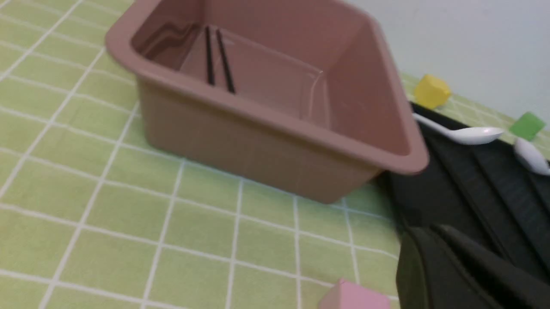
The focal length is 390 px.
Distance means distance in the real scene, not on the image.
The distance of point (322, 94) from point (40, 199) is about 0.326 m.
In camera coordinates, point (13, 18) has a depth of 0.346 m.
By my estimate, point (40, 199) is 0.234 m from the camera.
